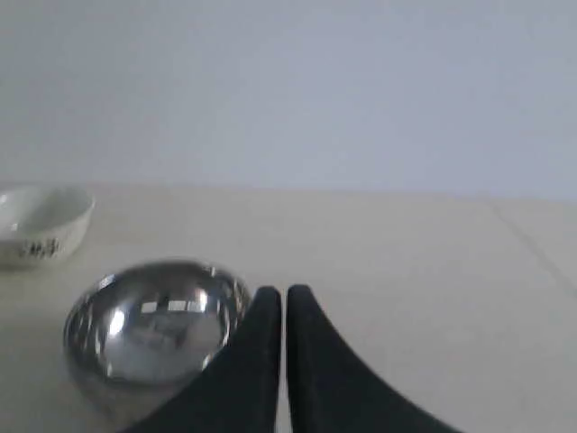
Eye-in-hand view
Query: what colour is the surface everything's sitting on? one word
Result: Beige
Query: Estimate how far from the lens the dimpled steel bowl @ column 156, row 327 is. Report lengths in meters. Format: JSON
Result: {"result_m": 0.364}
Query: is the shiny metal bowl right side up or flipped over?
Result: It's right side up, with its open top facing upward.
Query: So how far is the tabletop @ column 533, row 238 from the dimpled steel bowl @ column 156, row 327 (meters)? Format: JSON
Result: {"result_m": 0.513}
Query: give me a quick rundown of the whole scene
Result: A shiny metal bowl sits on a pale beige surface, with a white container partly cut off at the left edge. Two dark gripper fingers come up from the bottom of the frame. Behind it all is a plain bluish-grey wall.
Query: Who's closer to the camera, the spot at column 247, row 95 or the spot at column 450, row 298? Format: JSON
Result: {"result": "spot at column 450, row 298"}
